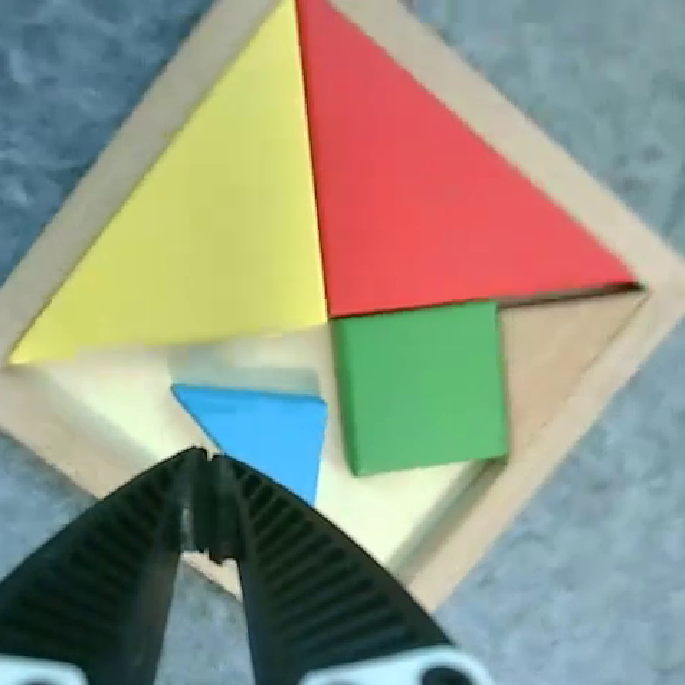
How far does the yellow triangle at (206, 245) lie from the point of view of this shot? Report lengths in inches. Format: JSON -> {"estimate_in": 5.3}
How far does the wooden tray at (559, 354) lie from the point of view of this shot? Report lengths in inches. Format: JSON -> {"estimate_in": 5.6}
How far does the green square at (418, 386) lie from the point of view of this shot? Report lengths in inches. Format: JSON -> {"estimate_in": 5.5}
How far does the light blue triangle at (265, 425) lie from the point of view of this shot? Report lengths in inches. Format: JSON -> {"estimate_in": 5.7}
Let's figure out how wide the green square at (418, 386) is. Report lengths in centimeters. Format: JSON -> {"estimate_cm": 3.5}
